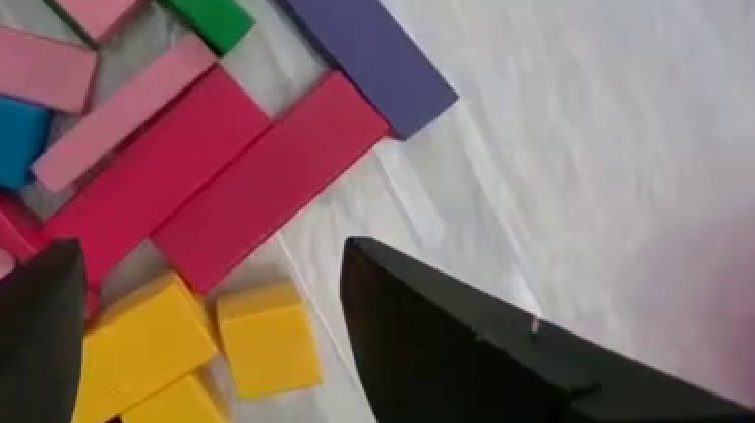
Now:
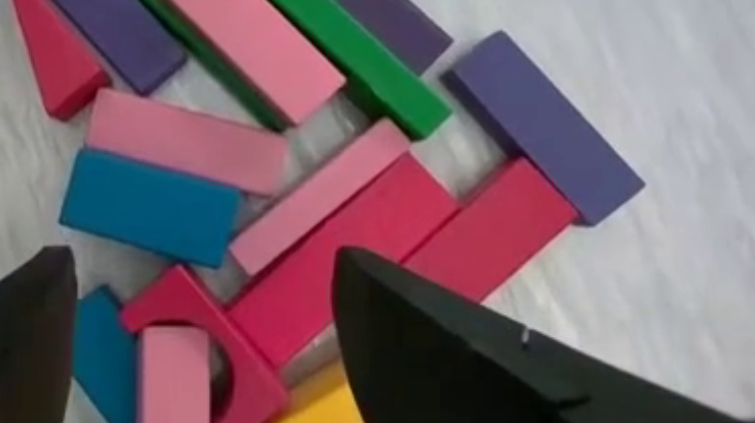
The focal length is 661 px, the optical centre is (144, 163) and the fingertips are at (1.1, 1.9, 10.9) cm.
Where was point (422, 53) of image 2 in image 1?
out of view
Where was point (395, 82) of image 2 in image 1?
out of view
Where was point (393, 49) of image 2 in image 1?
out of view
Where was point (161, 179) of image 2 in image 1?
out of view
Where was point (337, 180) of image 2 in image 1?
[143, 95]
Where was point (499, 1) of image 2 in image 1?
out of view
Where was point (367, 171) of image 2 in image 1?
[171, 87]
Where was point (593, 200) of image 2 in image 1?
[405, 113]
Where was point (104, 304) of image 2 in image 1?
out of view
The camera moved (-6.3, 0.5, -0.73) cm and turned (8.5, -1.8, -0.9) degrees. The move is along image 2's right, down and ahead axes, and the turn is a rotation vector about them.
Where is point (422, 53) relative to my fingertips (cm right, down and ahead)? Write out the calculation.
In image 1: out of view, so can't triangulate
Depth by eye ~ 24.5 cm
Right of the camera = (x - centre x) * depth / focal length = (422 - 144) * 24.5 / 661 = 10.3 cm
Down from the camera = (y - centre y) * depth / focal length = (53 - 163) * 24.5 / 661 = -4.1 cm
From the fingertips = (right, down, depth) - fingertips = (10.3, -4.1, 24.5) - (1.1, 1.9, 10.9) = (9.2, -6.0, 13.6) cm
Between the fingers? no
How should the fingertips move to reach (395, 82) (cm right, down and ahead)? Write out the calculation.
In image 1: out of view, so can't triangulate
Depth by eye ~ 23.1 cm
Right of the camera = (x - centre x) * depth / focal length = (395 - 144) * 23.1 / 661 = 8.8 cm
Down from the camera = (y - centre y) * depth / focal length = (82 - 163) * 23.1 / 661 = -2.8 cm
From the fingertips = (right, down, depth) - fingertips = (8.8, -2.8, 23.1) - (1.1, 1.9, 10.9) = (7.7, -4.7, 12.2) cm
Between the fingers? no
